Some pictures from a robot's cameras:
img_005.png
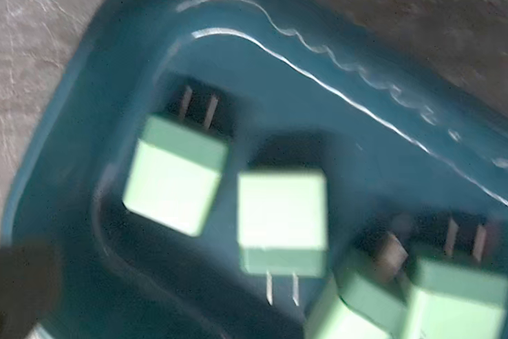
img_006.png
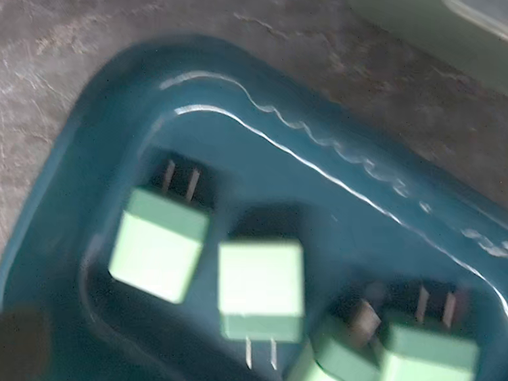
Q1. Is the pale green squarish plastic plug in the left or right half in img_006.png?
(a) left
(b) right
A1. a

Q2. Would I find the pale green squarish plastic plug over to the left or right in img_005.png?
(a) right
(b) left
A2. b

